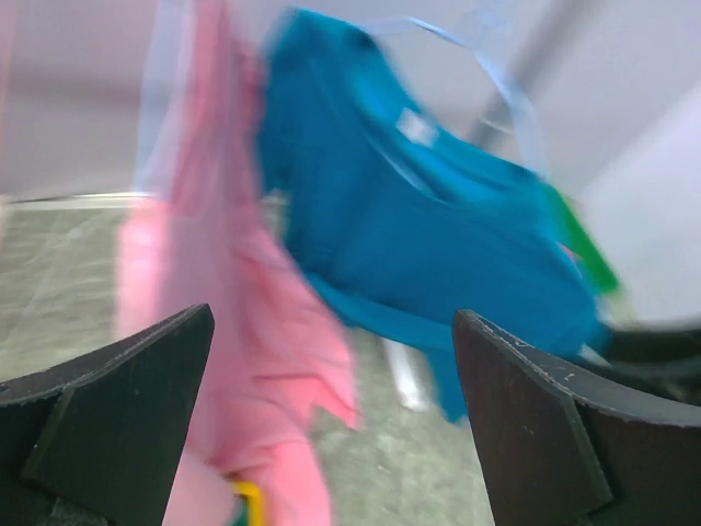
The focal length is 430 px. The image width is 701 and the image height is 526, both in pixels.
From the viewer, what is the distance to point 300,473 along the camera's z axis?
518mm

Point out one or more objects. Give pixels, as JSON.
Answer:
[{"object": "t-shirt", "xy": [220, 318]}]

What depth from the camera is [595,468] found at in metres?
0.064

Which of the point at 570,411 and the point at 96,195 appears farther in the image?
the point at 96,195

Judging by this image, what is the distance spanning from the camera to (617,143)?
0.839 m

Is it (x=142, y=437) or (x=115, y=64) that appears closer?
(x=142, y=437)

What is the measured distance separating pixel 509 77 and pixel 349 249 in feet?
1.259

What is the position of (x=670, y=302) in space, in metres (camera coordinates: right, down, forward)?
(0.611, 0.071, 0.805)

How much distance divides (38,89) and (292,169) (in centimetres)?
31.6

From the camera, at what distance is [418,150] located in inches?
14.46

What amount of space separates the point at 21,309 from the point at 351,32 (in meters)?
0.538

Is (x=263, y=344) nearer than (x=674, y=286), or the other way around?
(x=263, y=344)

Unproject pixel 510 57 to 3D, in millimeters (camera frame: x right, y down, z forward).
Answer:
(232, -298, 609)

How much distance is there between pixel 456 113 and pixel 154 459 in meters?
0.683

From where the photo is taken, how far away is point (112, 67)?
1.646ft

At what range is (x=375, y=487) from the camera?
0.559 metres

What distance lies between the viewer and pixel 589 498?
0.219 feet

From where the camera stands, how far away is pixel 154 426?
10.8 centimetres
